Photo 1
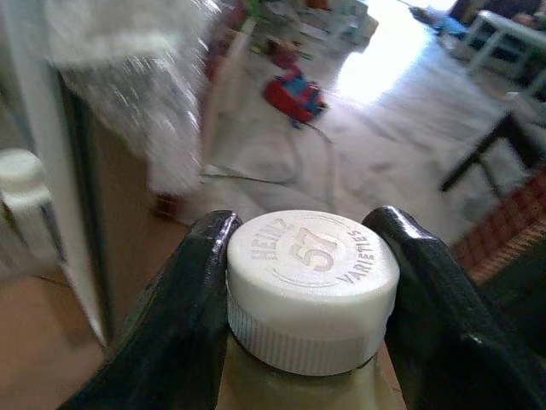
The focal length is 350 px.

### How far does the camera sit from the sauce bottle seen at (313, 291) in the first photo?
The sauce bottle seen at (313, 291) in the first photo sits about 6.4 cm away.

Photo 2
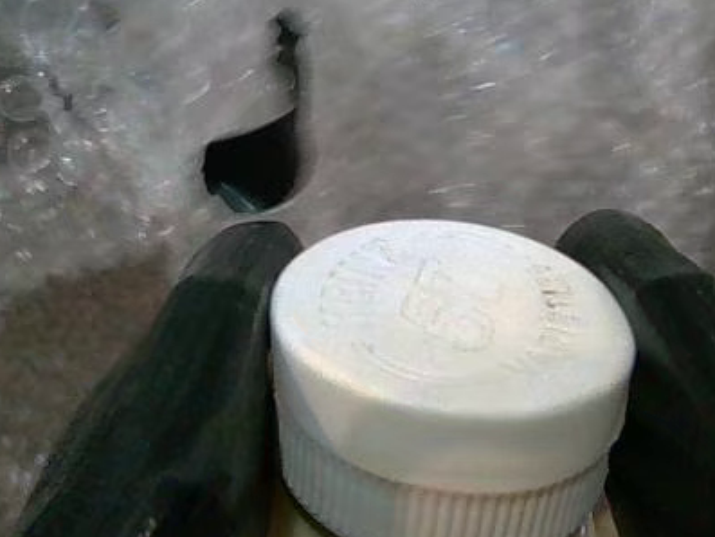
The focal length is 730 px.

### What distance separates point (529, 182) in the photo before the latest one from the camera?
Around 89.8 cm.

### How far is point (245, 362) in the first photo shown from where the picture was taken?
Its depth is about 7.4 cm.

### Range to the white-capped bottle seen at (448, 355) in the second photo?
6.8 cm, roughly.

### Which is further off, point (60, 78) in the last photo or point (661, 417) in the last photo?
Point (60, 78) in the last photo, I'd say.

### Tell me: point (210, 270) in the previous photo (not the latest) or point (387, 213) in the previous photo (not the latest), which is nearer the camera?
Pretty sure it's point (210, 270) in the previous photo (not the latest).

